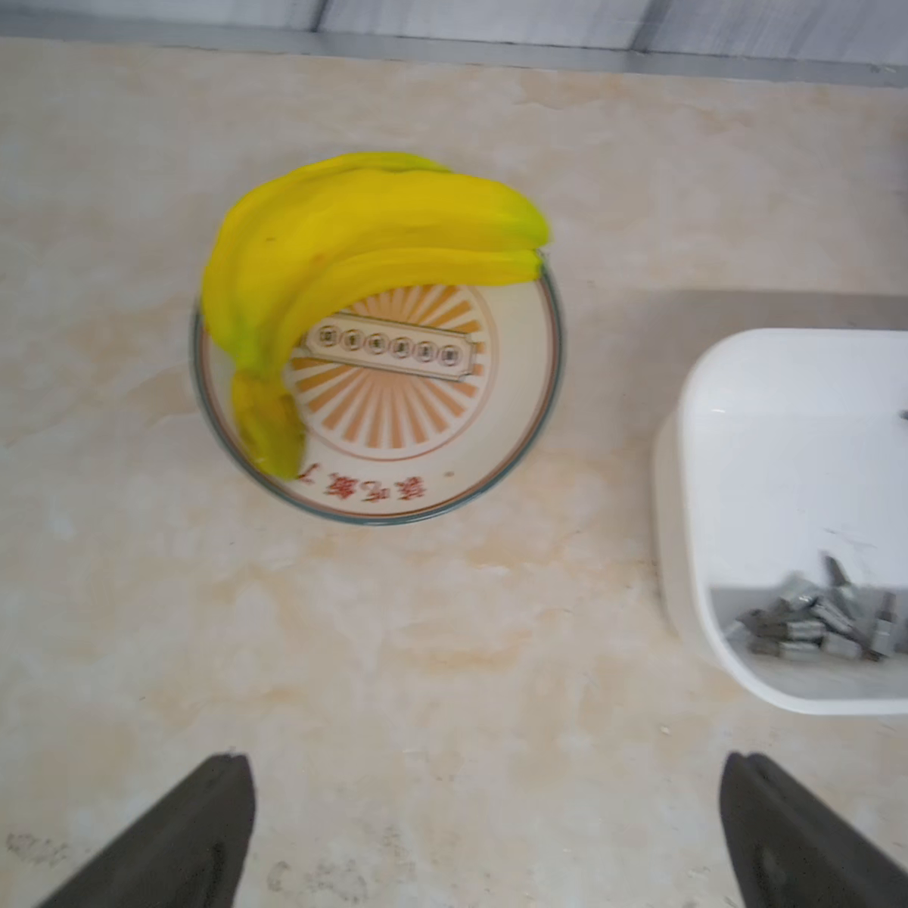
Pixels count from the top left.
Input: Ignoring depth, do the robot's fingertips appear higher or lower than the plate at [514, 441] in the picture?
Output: lower
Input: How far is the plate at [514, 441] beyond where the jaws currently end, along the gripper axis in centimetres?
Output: 18.8 centimeters
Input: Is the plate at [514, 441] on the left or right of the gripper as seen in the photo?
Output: right
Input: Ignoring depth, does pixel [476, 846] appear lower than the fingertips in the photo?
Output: yes
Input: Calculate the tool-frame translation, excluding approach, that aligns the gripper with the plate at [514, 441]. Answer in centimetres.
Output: 2.7 centimeters to the right and 2.2 centimeters down
